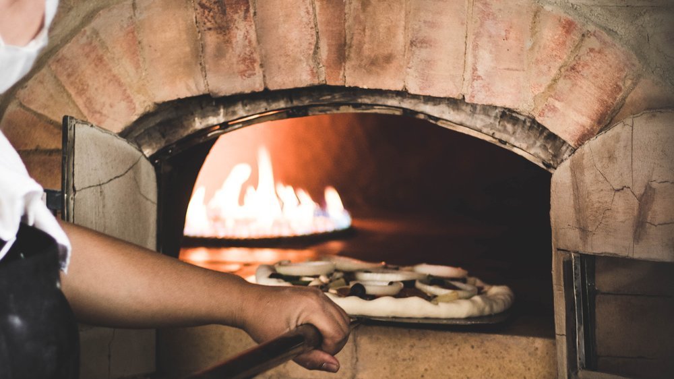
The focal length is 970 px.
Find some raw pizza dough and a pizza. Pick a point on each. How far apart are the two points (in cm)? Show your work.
Raw pizza dough: at (413, 303), depth ≈ 111.7 cm
Pizza: at (392, 288), depth ≈ 119.8 cm
Gap across the image ≈ 2.1 cm
Depth gap = 119.8 − 111.7 = 8.1 cm
Straight-line distance = √(gap across the image² + depth gap²) = √(2.1² + 8.1²) = 8.4 cm
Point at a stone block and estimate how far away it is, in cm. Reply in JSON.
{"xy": [588, 90], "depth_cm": 99.7}
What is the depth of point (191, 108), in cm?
116.2
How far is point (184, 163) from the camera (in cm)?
125.2
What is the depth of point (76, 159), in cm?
100.6
